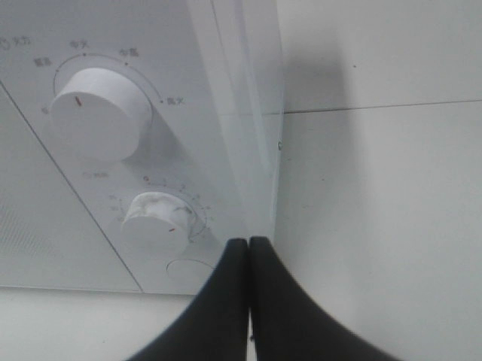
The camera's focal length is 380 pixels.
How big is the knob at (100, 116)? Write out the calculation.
Physical size ≈ 3.7 cm
Opposite edges: (76, 149), (128, 80)
Size in pixels = √((128 − 76)² + (149 − 80)²) = 86 px
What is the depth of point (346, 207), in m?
0.326
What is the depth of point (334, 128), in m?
0.408
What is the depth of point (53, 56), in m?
0.148
